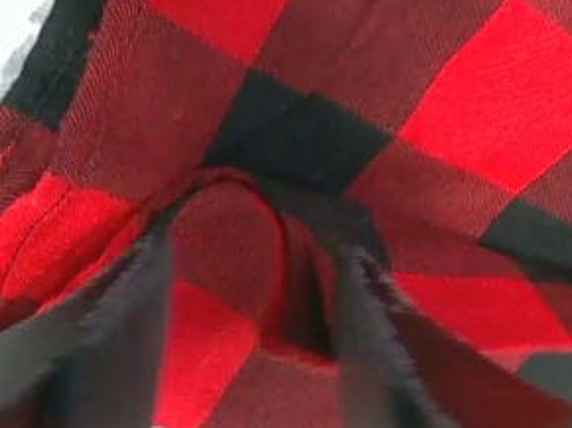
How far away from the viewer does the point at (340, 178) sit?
Roughly 0.177 meters

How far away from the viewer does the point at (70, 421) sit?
Roughly 0.081 meters

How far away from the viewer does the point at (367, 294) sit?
Roughly 0.113 meters

